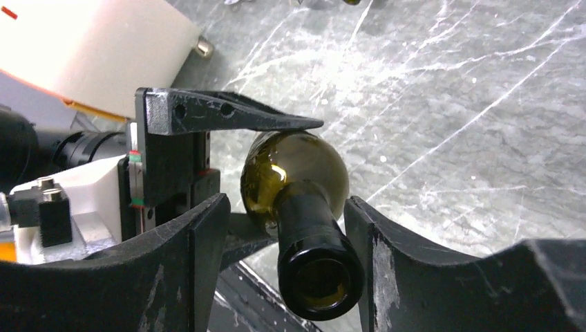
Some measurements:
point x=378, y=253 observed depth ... 8.7 centimeters
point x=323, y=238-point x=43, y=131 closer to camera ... point x=323, y=238
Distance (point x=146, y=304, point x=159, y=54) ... 43.6 centimeters
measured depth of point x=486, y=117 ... 32.1 centimeters
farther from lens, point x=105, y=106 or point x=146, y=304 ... point x=105, y=106
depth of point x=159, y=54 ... 42.6 centimeters
